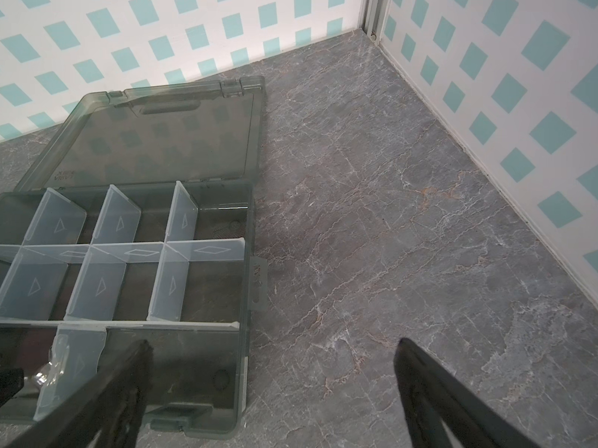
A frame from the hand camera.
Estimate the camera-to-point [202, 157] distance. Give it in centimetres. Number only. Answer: 32.5
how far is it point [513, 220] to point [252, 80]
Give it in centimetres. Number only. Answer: 36.5
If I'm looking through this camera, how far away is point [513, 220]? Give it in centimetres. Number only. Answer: 28.3
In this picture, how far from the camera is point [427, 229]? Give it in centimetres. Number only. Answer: 28.0
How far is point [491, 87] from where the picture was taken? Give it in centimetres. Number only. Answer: 31.9
